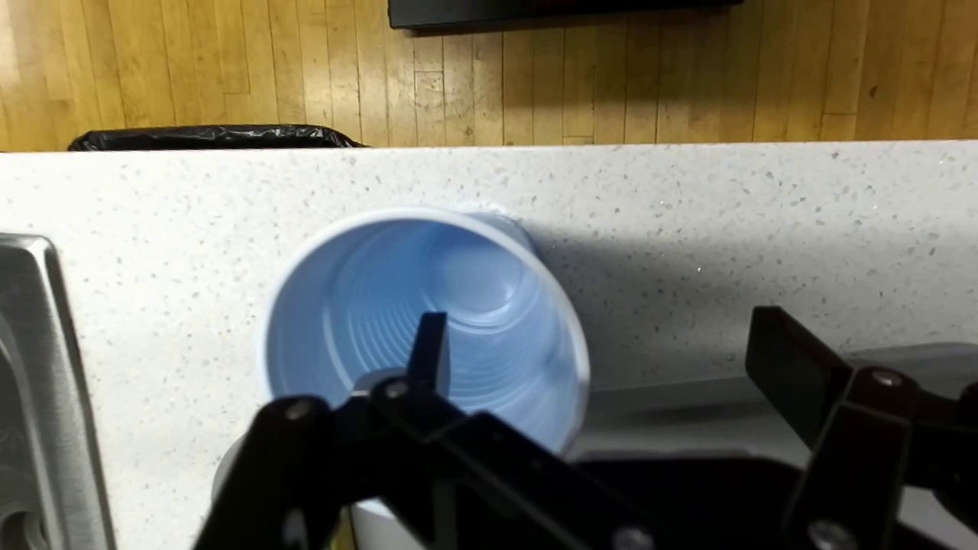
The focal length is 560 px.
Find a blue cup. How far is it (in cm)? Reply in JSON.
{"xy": [402, 262], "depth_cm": 24.4}
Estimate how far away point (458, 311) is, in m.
0.259
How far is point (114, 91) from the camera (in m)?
1.119
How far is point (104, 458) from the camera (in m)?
0.306
